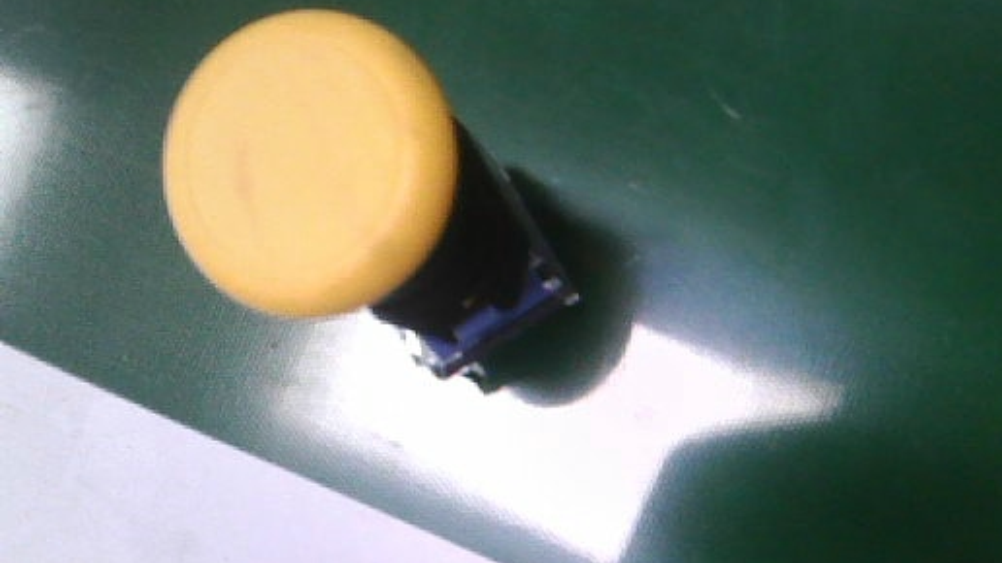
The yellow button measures 3.4 cm across.
